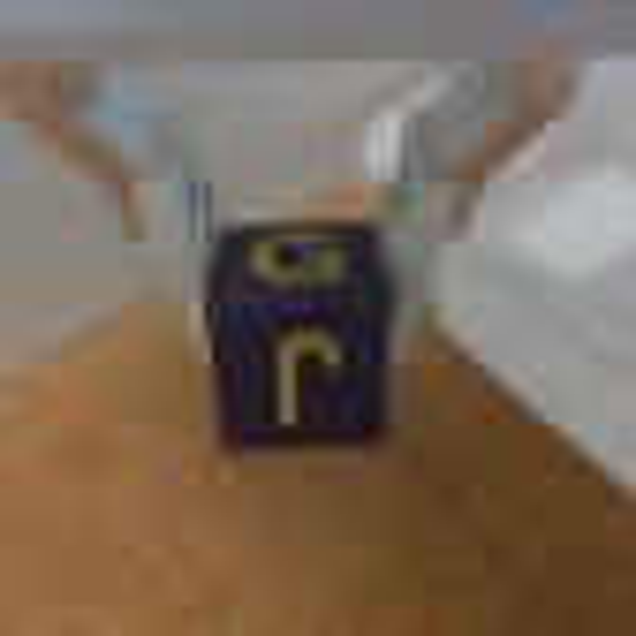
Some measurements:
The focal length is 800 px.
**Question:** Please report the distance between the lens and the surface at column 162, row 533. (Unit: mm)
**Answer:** 352 mm or so.

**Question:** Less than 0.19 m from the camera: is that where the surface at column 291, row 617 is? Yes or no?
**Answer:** no

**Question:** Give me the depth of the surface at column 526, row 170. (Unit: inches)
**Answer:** I'd say 18.3 in.

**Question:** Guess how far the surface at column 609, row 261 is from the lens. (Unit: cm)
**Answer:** I'd estimate 44.5 cm.

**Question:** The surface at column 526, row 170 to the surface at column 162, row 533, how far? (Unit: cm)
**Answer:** Somewhere around 28.5 cm.

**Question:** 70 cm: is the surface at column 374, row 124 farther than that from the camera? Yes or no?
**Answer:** no

